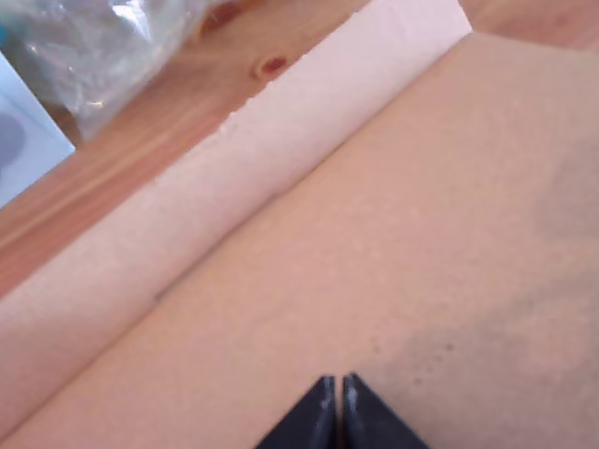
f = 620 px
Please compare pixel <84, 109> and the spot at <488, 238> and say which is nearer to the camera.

the spot at <488, 238>

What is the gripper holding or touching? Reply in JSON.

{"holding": null, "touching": null}

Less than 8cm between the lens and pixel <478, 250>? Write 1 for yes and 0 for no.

0

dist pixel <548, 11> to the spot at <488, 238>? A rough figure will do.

19cm

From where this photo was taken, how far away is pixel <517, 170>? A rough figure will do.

16cm

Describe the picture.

A blurry close view shows a brown cardboard-like surface with a paler folded edge on a wooden surface, with clear plastic at the top left and dark gripper tips at the bottom.

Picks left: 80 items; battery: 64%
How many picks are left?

There are 80 items left to pick.

